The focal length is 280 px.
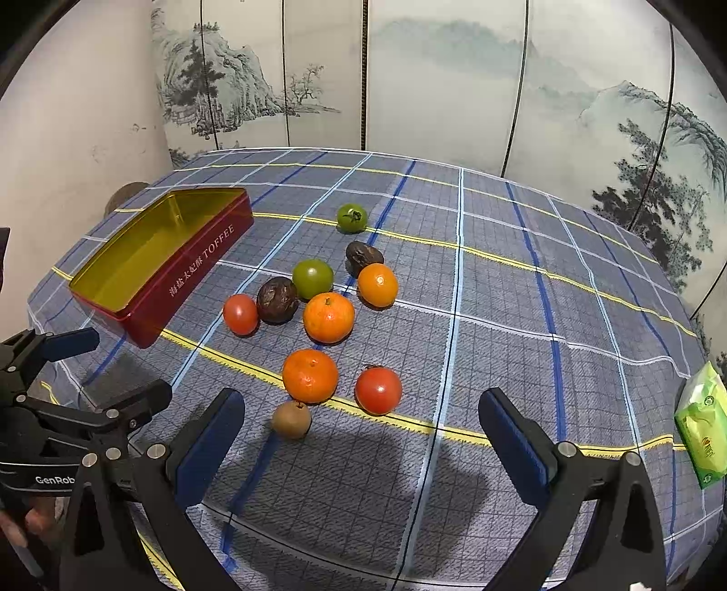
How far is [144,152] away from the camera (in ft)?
3.920

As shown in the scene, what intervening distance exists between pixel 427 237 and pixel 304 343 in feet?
0.668

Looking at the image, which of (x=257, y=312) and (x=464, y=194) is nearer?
(x=257, y=312)

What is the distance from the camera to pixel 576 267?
308 millimetres

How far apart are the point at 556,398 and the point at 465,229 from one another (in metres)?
0.248

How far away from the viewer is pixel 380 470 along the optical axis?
15.7 cm

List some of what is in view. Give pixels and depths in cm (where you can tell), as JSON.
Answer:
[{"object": "small brown fruit", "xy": [291, 419], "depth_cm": 15.9}, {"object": "green packet", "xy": [702, 437]}]

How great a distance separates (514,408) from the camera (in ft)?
0.271

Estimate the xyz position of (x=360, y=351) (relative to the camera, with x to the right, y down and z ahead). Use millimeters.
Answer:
(0, 34, 221)

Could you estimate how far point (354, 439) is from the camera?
17.2cm

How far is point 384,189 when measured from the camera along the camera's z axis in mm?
430

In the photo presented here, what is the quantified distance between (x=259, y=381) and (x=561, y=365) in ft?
0.858

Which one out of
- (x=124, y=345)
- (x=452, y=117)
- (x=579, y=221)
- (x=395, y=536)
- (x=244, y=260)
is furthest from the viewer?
(x=452, y=117)

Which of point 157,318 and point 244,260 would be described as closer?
point 157,318

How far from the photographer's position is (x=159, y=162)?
1.328m

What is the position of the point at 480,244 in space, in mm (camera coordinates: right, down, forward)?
(149, -80, 320)

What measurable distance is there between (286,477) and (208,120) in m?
1.712

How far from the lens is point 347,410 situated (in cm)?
18.6
